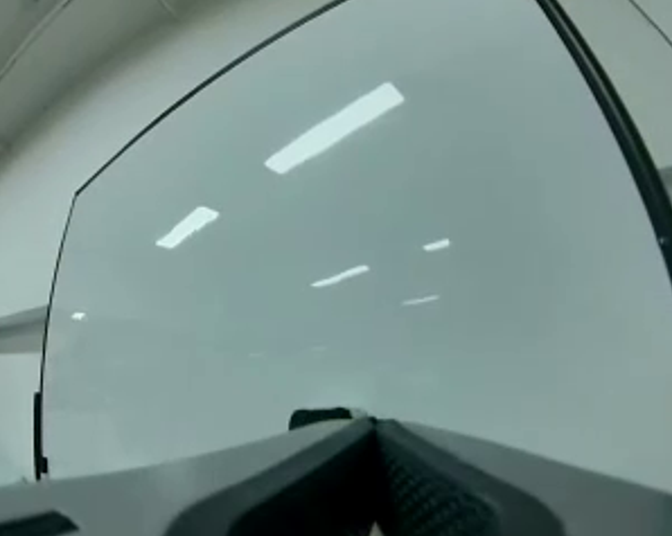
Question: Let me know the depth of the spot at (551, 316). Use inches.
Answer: Approx. 8.1 in

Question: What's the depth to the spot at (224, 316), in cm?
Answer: Approx. 37.9 cm

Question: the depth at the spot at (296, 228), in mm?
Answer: Approx. 352 mm

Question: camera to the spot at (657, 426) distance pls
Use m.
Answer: Approx. 0.149 m

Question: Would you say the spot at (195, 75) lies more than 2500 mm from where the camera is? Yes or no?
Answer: No

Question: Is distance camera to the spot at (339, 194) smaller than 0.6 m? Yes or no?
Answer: Yes

